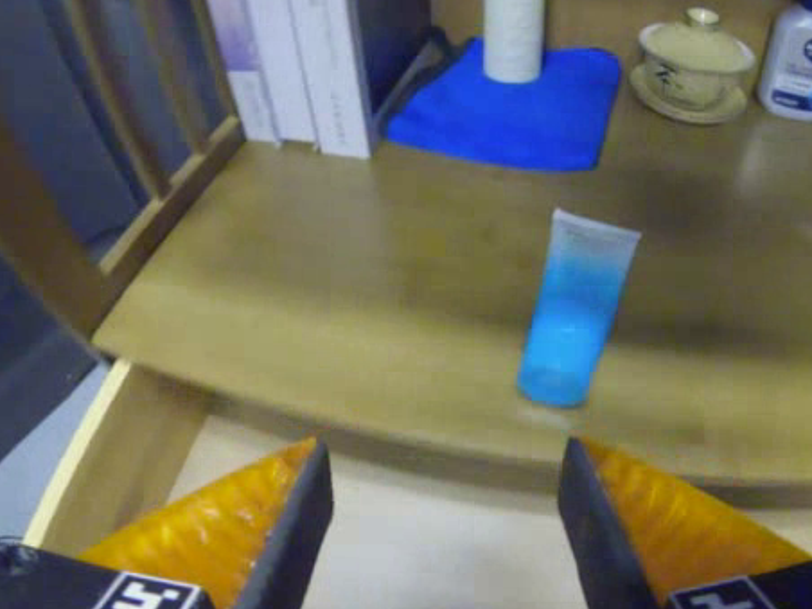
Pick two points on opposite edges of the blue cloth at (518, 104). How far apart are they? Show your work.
Real span ≈ 13.4 cm
Edges: (409, 95), (610, 113)
Apparent span = sqrt((610 - 409)^2 + (113 - 95)^2) = 202 px
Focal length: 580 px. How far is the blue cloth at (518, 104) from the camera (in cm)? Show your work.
Depth = focal length * real span / apparent span = 580 * 13.4 / 202 = 38.5 cm
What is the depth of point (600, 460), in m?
0.130
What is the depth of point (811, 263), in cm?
28.2
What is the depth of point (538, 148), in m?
0.352
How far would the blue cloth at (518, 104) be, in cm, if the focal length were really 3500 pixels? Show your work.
Depth = focal length * real span / apparent span = 3500 * 13.4 / 202 = 232.2 cm
